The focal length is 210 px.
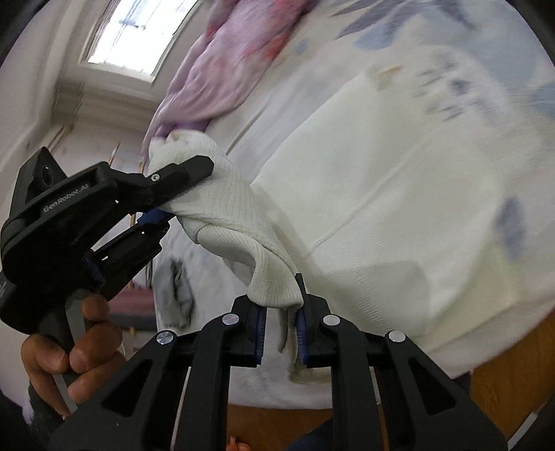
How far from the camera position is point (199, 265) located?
23.24 inches

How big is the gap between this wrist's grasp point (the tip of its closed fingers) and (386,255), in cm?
14.9

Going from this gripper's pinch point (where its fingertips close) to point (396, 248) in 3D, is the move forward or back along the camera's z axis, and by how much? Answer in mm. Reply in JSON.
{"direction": "forward", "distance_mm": 83}

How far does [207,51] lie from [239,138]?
49.9 centimetres

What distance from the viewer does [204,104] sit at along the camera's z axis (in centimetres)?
65.6

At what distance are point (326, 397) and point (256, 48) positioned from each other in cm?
83.6

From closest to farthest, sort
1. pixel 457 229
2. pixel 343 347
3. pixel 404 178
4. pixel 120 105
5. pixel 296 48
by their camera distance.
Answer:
pixel 343 347
pixel 457 229
pixel 404 178
pixel 296 48
pixel 120 105

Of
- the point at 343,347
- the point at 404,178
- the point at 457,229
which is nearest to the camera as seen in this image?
the point at 343,347

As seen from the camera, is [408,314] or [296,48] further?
[296,48]

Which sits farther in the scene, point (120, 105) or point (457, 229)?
point (120, 105)

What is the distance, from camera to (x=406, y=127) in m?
0.219

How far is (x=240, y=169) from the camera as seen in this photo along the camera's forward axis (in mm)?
513

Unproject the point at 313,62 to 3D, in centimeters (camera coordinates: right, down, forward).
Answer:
(8.1, -37.6, 37.7)

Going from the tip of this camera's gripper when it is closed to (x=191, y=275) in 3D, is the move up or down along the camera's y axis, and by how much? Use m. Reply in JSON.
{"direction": "down", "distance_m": 0.120}

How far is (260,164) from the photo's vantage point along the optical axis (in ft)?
1.473

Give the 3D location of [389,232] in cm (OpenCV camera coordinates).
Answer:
(12.7, 0.7, 22.0)

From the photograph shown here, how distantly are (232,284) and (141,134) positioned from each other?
138.22 inches

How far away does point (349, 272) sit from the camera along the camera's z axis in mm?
237

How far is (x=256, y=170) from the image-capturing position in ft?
1.498

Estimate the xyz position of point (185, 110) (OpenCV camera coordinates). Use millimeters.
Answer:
(-372, -461, 701)

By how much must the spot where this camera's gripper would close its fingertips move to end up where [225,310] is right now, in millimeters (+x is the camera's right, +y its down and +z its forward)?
(-124, 159, 331)

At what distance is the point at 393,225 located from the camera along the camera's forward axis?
21.9 centimetres

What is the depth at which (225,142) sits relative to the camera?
61.1 centimetres

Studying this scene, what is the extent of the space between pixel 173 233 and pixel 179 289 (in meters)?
0.304

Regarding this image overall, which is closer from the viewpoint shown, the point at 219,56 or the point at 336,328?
the point at 336,328

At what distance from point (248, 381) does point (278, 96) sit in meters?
0.671

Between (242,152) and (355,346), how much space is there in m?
0.523
